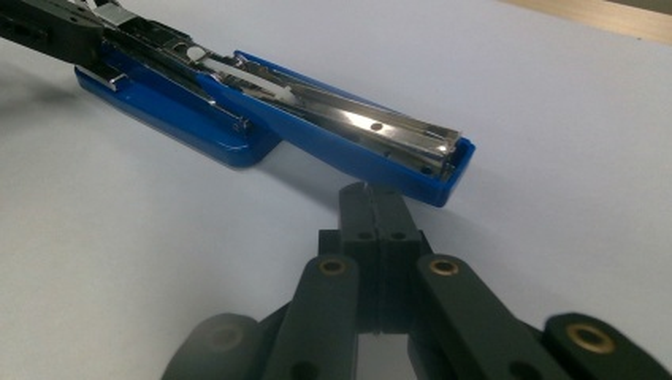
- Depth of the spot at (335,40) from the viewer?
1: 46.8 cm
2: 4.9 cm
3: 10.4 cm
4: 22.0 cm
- 4
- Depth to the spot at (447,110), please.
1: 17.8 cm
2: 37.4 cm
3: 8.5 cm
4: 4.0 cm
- 1
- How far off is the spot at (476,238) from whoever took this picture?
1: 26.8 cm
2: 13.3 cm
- 2
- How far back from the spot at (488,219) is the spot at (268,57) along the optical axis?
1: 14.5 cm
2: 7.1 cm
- 2
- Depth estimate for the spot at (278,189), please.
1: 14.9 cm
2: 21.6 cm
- 1
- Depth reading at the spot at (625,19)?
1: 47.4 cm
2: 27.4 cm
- 2
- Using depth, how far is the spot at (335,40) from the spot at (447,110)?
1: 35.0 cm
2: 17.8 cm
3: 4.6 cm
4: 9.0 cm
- 4
